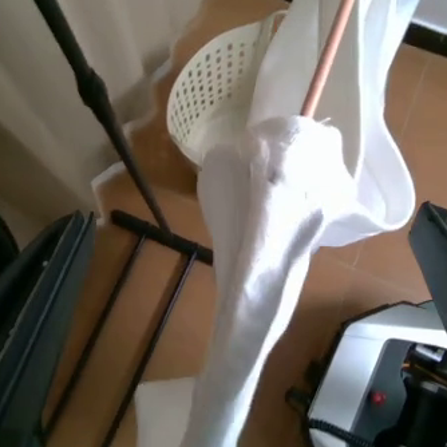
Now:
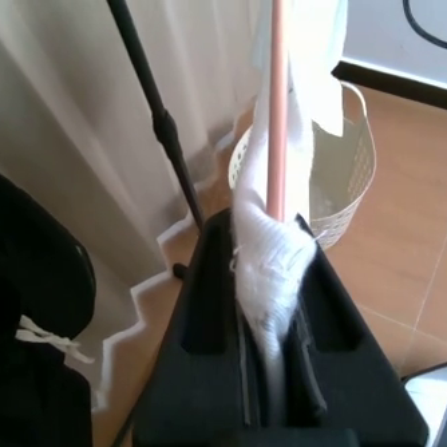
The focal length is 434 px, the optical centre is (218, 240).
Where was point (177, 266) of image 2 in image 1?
[116, 214]
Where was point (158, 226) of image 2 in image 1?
[93, 169]
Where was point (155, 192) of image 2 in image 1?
[87, 135]
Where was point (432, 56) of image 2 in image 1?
out of view
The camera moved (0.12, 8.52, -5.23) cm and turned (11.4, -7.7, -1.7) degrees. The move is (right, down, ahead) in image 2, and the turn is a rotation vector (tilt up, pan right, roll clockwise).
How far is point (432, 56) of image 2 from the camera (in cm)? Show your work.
Match in image 1: out of view, so can't triangulate
Depth by eye: about 134.4 cm
